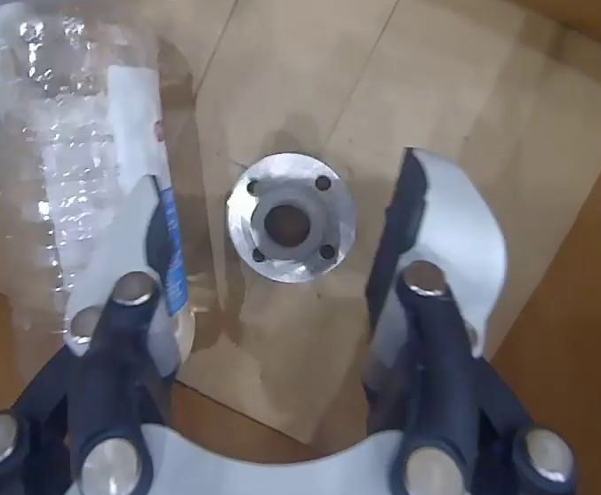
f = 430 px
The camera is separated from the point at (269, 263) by 18 cm.
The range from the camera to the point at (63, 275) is 13 cm.
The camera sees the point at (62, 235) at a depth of 13 cm.
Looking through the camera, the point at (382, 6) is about 16 cm away.
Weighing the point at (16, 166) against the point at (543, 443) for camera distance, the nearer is the point at (543, 443).
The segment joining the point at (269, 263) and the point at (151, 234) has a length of 9 cm.
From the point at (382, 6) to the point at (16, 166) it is 15 cm.
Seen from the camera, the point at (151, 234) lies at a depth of 10 cm.
